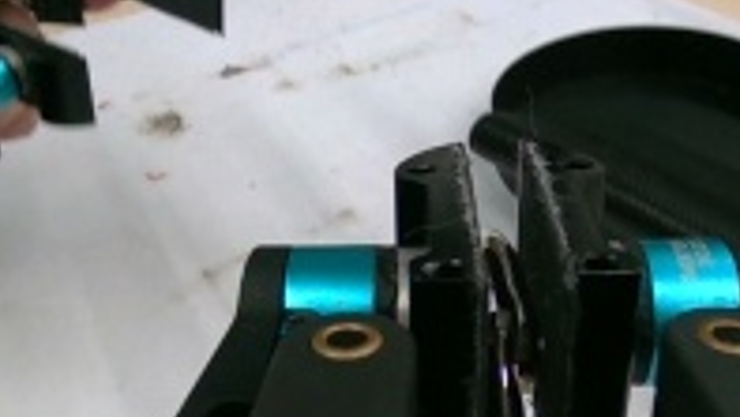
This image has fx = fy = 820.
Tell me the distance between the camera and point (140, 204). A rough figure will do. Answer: 16 inches
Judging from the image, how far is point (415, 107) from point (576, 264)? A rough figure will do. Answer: 15 inches
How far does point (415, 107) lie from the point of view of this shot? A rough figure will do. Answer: 18 inches
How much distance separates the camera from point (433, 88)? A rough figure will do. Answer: 19 inches
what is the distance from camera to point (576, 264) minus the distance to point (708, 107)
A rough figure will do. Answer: -13 inches
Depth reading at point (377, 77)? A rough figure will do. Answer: 20 inches
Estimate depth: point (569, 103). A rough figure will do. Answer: 17 inches
